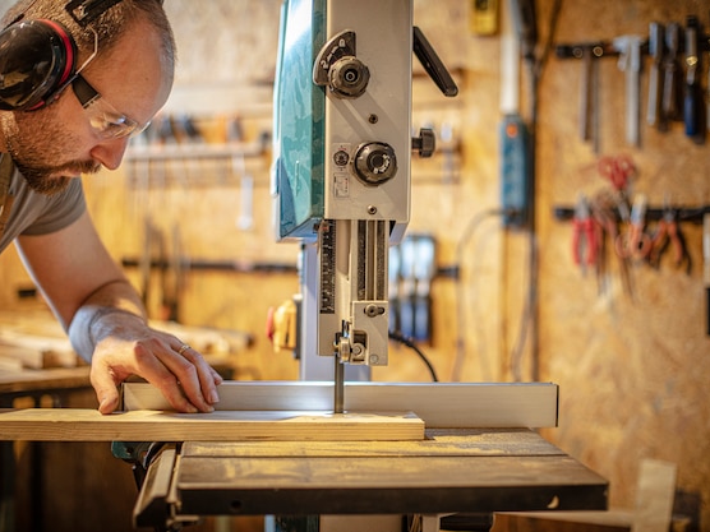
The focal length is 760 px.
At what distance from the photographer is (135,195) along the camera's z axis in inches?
171

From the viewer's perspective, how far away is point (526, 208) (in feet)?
11.6

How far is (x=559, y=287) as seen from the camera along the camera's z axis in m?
3.53

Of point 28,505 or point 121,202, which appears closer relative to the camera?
point 28,505

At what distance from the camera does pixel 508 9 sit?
3590 millimetres

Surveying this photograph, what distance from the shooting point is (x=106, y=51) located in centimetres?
143

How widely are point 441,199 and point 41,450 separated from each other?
6.92ft

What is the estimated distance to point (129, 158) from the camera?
4310 mm

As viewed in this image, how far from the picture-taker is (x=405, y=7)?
4.12 feet

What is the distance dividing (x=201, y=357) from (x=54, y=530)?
85.3 inches

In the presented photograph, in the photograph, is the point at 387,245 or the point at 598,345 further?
the point at 598,345

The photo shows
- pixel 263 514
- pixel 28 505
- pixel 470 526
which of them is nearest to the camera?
pixel 263 514

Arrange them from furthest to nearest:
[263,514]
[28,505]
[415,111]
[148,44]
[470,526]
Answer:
[415,111] → [28,505] → [148,44] → [470,526] → [263,514]

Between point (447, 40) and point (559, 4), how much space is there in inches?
21.2

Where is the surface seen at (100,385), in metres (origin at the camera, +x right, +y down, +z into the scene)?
(-0.48, 0.23, 1.43)

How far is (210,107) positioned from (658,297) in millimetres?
2488

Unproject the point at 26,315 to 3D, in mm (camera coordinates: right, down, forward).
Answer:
(-1719, 260, 3986)

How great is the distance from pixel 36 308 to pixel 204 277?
101cm

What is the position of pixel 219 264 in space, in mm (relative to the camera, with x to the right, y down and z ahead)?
(-744, -7, 4178)

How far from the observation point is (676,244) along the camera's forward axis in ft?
10.8

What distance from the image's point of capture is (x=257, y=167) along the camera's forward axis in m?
4.12

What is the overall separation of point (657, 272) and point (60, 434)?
2.79 m

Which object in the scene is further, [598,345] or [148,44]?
[598,345]
